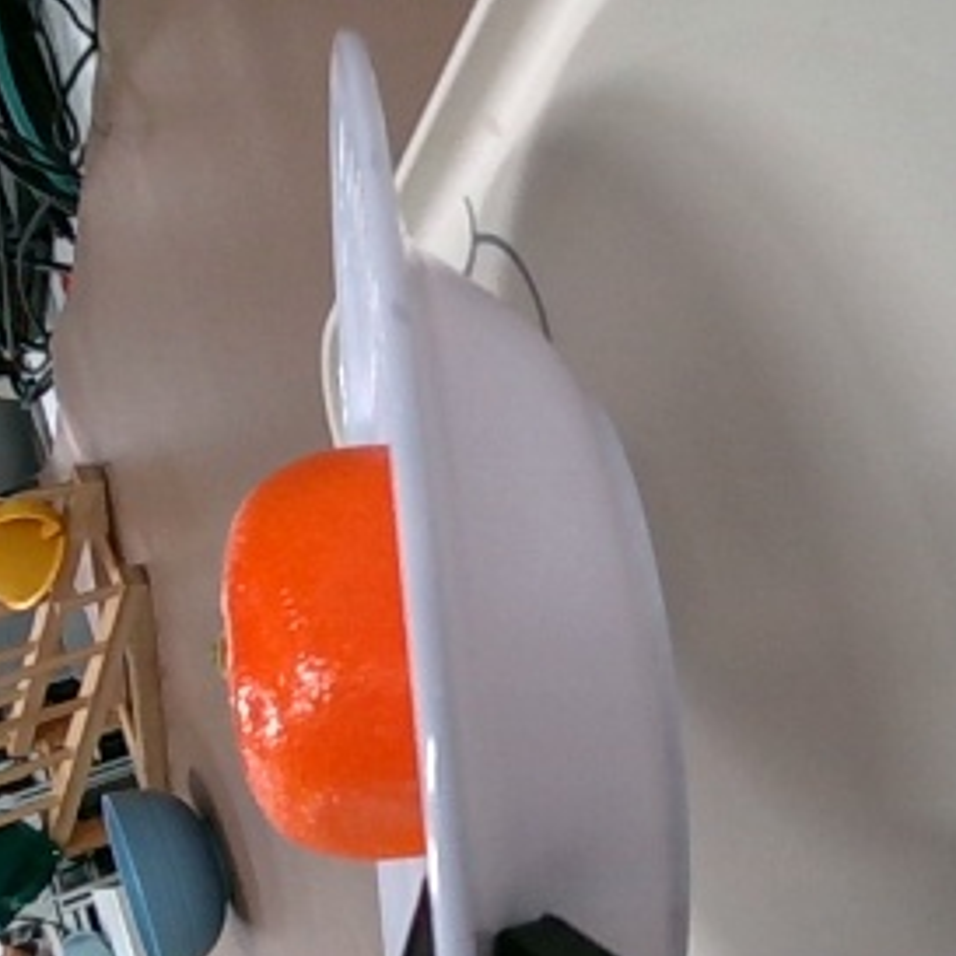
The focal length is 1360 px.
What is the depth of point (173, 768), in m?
0.998
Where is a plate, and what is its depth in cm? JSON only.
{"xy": [544, 688], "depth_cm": 14.3}
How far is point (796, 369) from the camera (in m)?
0.214
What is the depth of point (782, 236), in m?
0.210
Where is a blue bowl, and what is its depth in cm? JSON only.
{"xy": [169, 863], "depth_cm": 85.8}
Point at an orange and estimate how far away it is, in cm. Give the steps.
Pixel: (309, 565)
Opposite edges: (299, 460), (335, 854)
Apparent size = √((335 − 299)² + (854 − 460)²) = 396 px
Actual size ≈ 5.9 cm
Distance = focal length × actual size ÷ apparent size = 1360 × 5.9 ÷ 396 = 20.3 cm
